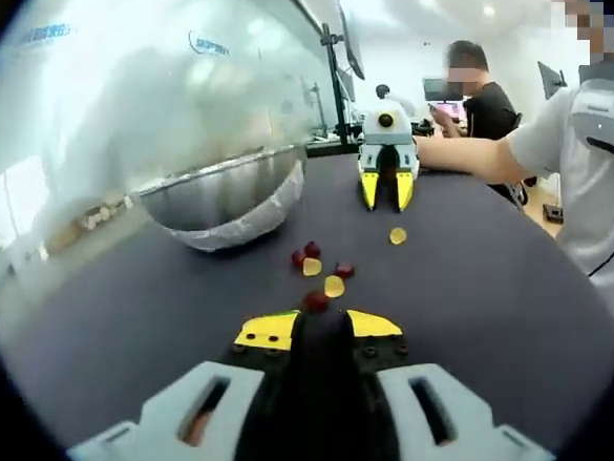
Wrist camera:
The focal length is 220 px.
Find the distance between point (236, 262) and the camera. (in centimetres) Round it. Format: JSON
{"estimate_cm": 22}

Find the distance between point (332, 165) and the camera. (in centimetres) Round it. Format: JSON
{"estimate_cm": 63}

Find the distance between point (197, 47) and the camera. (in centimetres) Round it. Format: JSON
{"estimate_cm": 52}

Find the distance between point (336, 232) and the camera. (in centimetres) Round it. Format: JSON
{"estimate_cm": 24}

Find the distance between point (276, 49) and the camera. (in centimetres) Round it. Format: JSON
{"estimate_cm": 108}

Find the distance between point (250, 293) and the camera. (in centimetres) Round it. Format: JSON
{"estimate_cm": 17}

